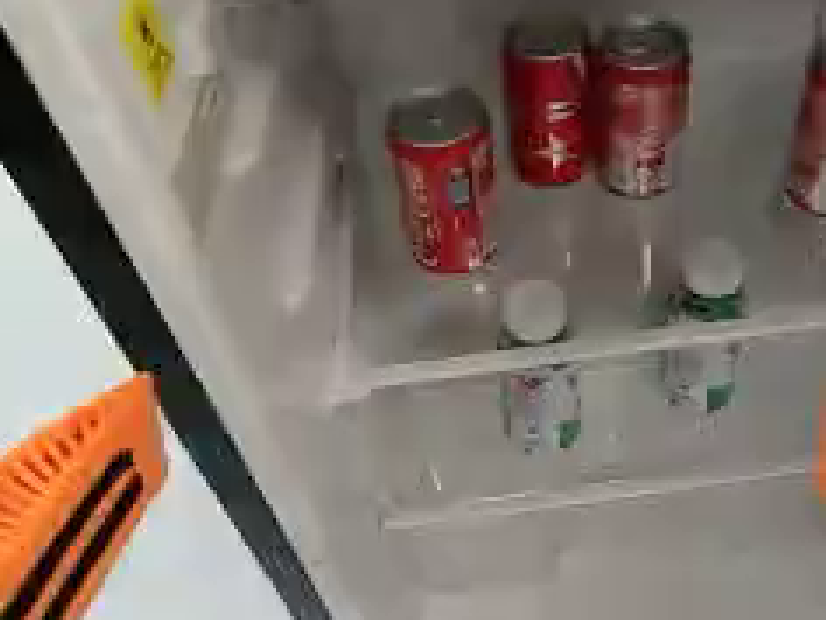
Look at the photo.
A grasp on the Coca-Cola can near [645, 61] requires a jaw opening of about 5.6 centimetres.
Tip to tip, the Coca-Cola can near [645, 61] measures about 10.8 centimetres.
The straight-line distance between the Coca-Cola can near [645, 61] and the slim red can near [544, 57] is 5.9 centimetres.
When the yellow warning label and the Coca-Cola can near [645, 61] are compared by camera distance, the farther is the Coca-Cola can.
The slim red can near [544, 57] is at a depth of 48.8 centimetres.
